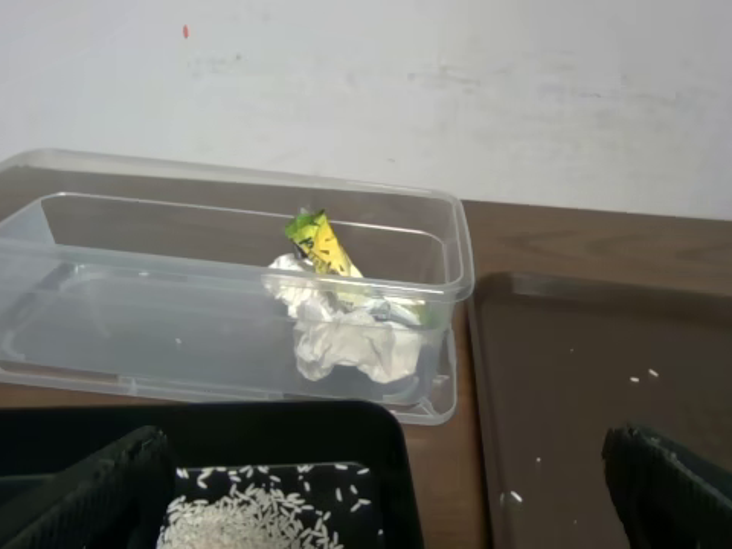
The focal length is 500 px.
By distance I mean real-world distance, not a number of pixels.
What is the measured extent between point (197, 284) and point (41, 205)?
19.7 cm

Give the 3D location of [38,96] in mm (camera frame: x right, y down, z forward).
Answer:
(-378, -205, 583)

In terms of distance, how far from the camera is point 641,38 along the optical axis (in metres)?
0.518

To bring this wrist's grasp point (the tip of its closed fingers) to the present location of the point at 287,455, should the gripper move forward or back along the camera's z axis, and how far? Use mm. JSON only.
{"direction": "forward", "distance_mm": 181}

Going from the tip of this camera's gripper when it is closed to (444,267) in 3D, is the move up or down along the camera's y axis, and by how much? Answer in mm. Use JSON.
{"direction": "up", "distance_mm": 38}

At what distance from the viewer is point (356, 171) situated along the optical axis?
60.8 centimetres

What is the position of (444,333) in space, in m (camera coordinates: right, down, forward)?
(0.045, 0.034, 0.283)

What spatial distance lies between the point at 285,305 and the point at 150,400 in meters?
0.115

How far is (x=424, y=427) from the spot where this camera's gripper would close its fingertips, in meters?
0.224

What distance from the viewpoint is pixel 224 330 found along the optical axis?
29.4 cm

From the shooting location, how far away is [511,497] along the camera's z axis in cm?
26.8

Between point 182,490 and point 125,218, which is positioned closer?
point 182,490

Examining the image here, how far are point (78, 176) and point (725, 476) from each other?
1.415 feet

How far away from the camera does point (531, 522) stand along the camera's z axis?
0.842 ft

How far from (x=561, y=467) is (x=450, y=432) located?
6.8cm

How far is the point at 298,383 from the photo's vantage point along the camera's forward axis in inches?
12.38

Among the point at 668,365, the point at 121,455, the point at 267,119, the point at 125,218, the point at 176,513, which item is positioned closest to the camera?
the point at 121,455

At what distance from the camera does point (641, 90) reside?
1.782 feet

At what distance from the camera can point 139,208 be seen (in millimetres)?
396

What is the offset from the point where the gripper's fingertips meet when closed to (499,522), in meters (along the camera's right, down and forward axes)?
(0.066, 0.094, 0.156)

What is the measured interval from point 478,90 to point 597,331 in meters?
0.304

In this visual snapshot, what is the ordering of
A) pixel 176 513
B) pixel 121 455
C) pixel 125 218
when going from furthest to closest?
pixel 125 218 → pixel 176 513 → pixel 121 455

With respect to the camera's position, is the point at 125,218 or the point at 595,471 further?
the point at 125,218

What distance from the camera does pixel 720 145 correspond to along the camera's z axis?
1.872ft

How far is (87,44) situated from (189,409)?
484 millimetres

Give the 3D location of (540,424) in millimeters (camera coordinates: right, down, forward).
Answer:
(112, 97, 313)

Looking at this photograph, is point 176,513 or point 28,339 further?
point 28,339
